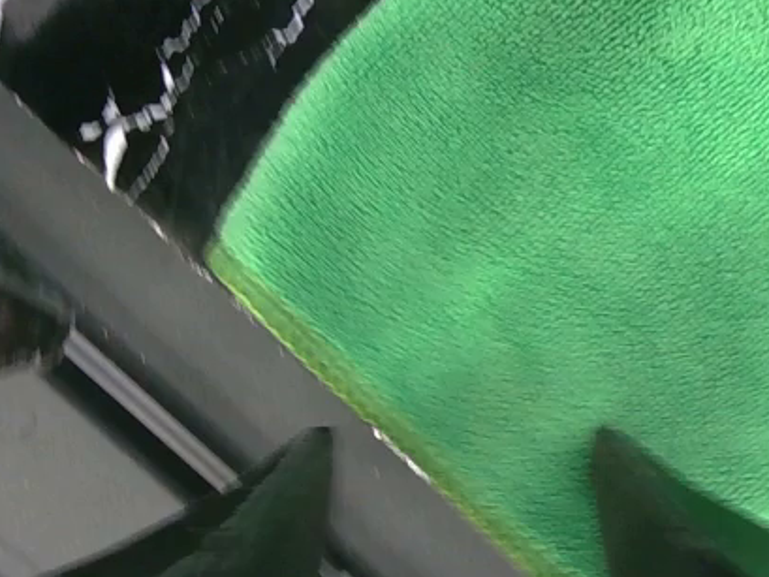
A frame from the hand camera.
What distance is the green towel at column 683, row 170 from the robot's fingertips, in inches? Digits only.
2.7
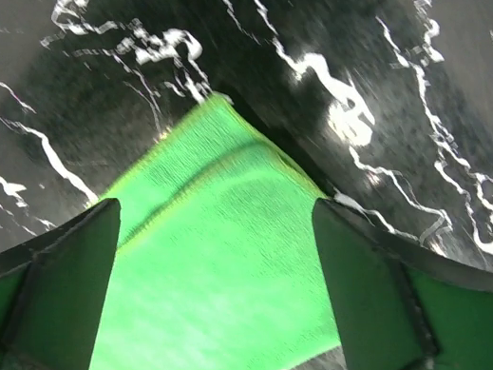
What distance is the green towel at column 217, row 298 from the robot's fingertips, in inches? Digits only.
4.2
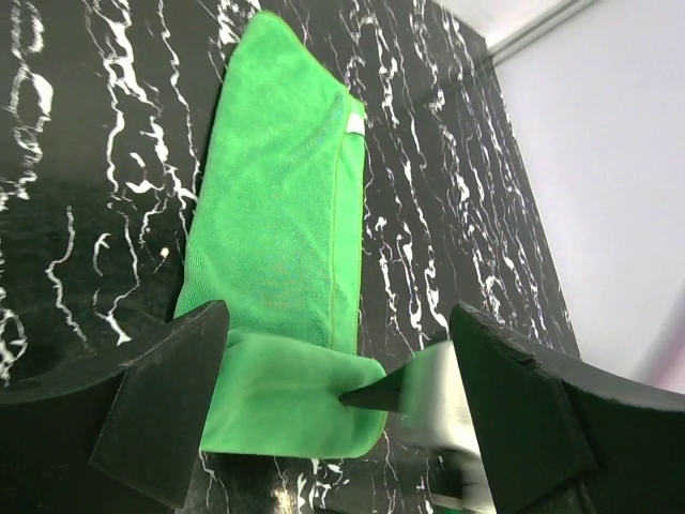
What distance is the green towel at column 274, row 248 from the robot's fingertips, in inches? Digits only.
7.9
